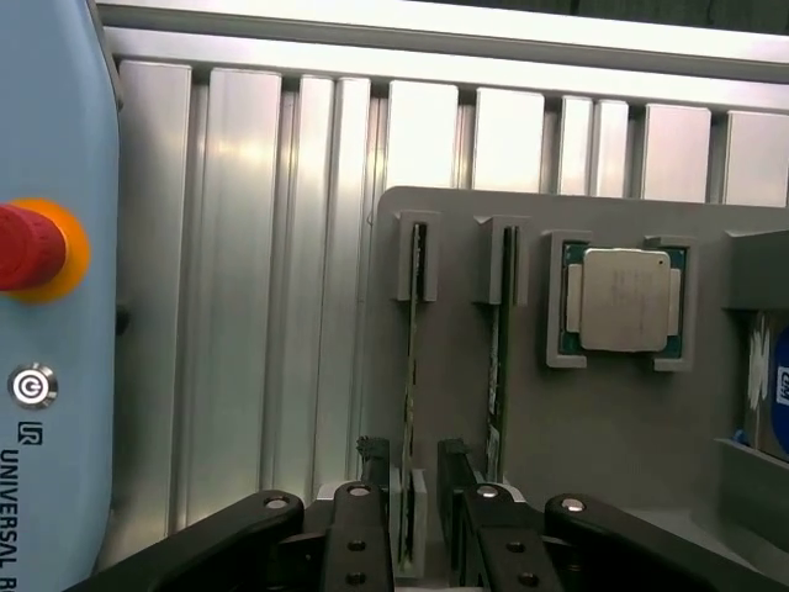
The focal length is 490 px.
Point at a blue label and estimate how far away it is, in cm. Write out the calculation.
Pixel: (778, 396)
Endpoints: (779, 333), (779, 447)
Size in the image = 447 - 333 = 114 px
Physical size: about 4.7 cm
Distance = focal length * physical size / size in the image = 490 * 4.7 / 114 = 20.2 cm
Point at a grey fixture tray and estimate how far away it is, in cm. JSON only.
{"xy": [591, 419], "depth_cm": 21.7}
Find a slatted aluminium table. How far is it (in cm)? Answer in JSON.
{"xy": [307, 246], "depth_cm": 21.9}
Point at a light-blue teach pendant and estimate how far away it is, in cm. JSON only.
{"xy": [54, 371], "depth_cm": 17.7}
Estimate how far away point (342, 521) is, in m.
0.09
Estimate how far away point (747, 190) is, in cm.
22.6
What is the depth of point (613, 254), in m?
0.20
